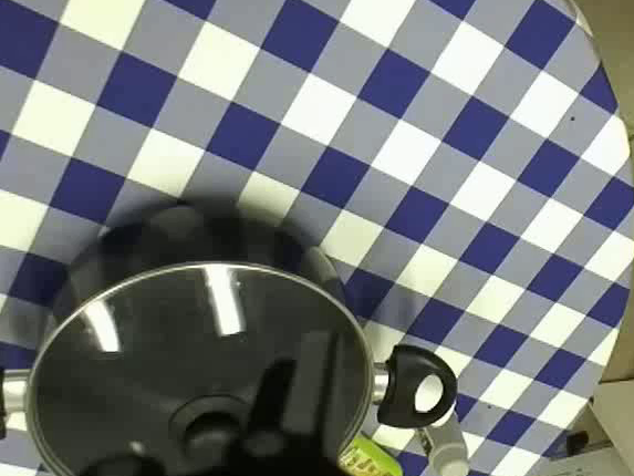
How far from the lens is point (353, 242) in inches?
26.55

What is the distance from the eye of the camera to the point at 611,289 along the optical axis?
2.456 ft

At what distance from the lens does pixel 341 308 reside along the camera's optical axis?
22.47 inches

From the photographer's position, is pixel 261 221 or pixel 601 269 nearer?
pixel 261 221

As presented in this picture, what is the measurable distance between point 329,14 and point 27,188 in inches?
9.76

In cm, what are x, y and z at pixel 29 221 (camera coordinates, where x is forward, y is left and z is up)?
(62.1, 20.8, 1.1)

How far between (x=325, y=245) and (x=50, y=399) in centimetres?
23.6

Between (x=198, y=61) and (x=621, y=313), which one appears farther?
(x=621, y=313)

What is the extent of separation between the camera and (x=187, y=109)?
0.59 m

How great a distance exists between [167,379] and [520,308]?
1.114ft

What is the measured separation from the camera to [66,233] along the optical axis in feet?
2.07

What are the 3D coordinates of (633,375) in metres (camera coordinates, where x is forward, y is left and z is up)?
(1.898, -0.771, -0.336)

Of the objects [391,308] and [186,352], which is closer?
[186,352]

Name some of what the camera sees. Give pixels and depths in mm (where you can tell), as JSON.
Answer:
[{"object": "glass lid", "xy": [143, 348]}, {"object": "dark knob", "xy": [212, 425], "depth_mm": 562}, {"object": "pot", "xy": [197, 236], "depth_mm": 579}]

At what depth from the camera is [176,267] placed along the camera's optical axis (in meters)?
0.54

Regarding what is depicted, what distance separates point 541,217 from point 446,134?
12.5cm

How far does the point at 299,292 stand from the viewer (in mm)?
559

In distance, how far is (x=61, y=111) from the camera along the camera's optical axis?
583 millimetres
